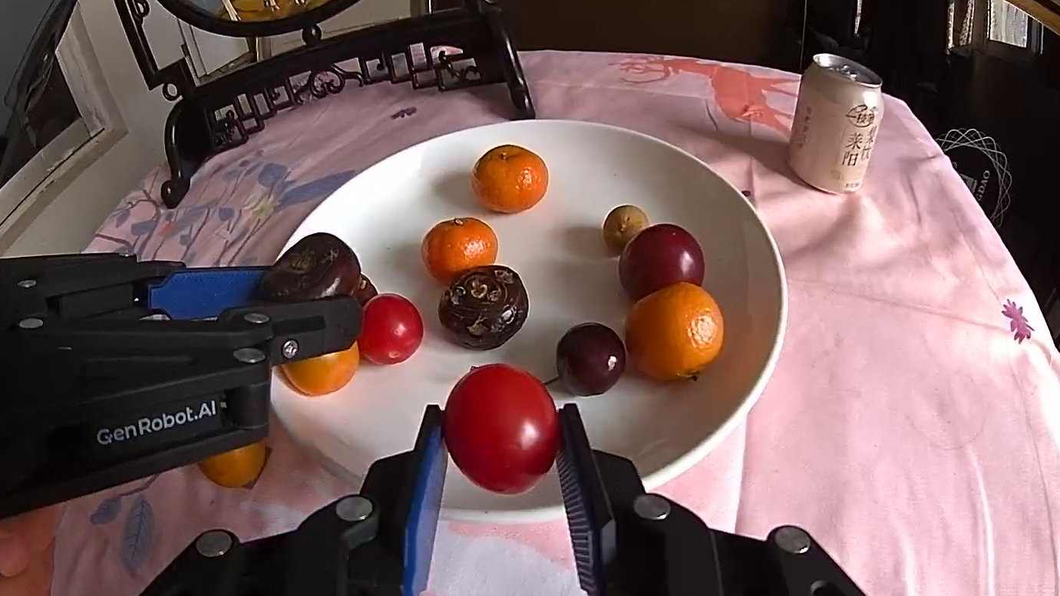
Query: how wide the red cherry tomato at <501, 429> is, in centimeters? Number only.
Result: 2.7
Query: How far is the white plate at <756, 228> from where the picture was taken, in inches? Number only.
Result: 8.2
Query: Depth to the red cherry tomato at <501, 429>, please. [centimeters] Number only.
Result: 10.4
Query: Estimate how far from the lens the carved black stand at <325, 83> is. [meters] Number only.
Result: 0.415
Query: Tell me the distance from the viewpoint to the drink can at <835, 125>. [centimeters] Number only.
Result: 23.7
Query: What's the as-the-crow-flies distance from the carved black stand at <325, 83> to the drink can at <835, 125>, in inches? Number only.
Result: 17.5
